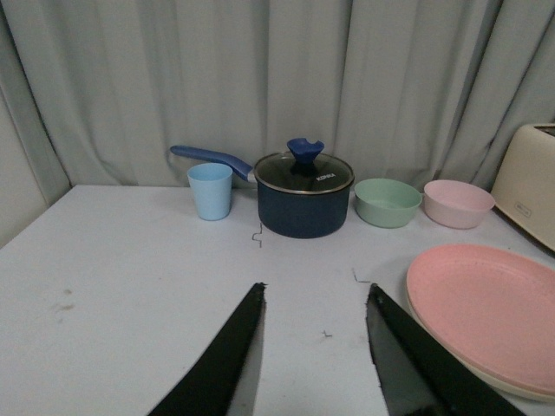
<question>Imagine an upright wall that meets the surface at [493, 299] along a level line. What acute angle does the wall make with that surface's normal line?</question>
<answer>1 degree</answer>
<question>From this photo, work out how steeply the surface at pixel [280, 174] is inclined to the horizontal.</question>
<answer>5 degrees</answer>
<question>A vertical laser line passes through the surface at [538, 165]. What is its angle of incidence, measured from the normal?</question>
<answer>88 degrees</answer>
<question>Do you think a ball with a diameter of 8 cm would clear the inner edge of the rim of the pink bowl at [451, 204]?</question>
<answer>yes</answer>
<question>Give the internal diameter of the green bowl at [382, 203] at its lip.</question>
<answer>11 cm</answer>
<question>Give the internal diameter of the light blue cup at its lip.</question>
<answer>7 cm</answer>
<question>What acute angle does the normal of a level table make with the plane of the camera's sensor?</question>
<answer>30 degrees</answer>
